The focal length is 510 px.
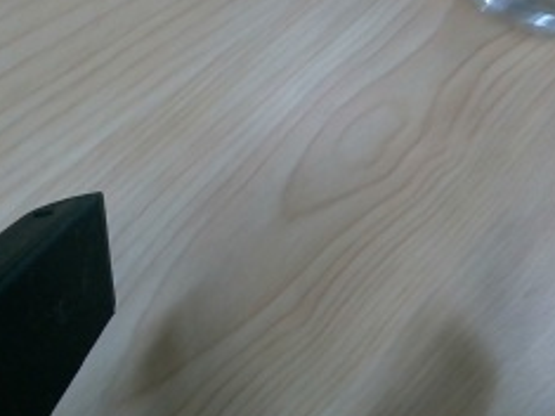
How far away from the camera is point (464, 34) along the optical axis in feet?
0.492

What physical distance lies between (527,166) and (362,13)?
66 mm

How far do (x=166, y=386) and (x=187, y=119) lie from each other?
0.220 ft

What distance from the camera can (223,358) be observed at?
0.113 m

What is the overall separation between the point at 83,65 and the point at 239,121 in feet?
0.155

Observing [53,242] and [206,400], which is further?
[206,400]

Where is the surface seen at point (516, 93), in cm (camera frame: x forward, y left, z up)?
(14.2, -6.8, 3.2)

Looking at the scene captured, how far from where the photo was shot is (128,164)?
13.1cm

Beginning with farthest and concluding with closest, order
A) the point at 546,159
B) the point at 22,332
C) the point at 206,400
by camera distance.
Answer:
the point at 546,159
the point at 206,400
the point at 22,332

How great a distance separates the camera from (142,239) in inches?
4.86

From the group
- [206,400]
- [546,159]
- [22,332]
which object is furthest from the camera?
[546,159]

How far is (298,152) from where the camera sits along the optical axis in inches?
5.25

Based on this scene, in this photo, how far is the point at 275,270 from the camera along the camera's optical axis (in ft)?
0.397

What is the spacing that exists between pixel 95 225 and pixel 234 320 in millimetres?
41

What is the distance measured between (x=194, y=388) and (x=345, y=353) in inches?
1.32

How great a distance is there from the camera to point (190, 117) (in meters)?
0.137

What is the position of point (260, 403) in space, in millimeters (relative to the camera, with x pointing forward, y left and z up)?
(110, 3, -41)

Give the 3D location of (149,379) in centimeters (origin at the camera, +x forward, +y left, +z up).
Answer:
(11.1, 2.7, -3.7)

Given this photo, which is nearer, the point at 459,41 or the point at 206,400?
the point at 206,400

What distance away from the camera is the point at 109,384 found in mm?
111

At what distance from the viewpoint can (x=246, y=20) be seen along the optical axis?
0.495ft

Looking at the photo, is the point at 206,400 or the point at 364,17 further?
the point at 364,17

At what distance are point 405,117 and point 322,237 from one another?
0.138 feet
